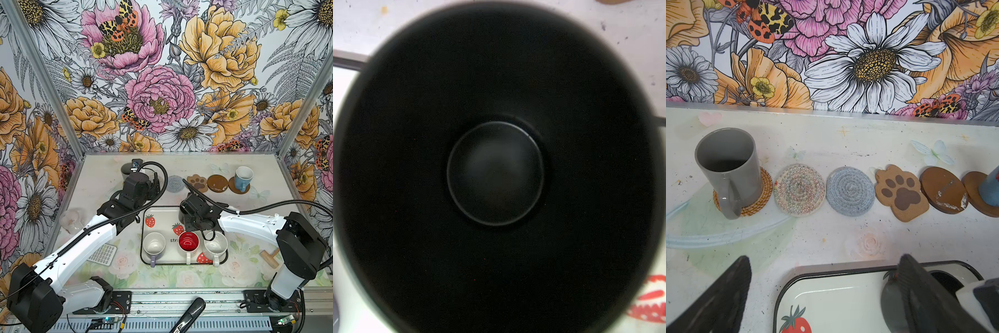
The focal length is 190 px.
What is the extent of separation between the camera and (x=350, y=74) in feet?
0.44

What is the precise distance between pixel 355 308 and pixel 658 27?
0.31 meters

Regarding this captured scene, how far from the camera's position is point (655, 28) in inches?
5.71

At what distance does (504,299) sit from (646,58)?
17.0 cm

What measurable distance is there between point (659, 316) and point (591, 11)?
0.20 meters

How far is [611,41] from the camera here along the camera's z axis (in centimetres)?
14.6

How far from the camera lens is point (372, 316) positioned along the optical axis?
0.14 metres

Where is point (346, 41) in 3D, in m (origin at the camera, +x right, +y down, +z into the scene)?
(-0.132, -0.101, 0.152)

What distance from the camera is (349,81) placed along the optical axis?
13.8 cm

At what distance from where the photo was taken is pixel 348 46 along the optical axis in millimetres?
152

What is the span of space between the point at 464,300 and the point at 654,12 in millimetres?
202

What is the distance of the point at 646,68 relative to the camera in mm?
144

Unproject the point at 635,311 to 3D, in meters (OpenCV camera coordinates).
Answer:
(0.093, 0.094, 0.135)

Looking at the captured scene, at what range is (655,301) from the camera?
5.33 inches

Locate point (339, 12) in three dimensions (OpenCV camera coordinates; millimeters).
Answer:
(-139, -125, 153)

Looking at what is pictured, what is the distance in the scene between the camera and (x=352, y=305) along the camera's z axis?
0.463 ft
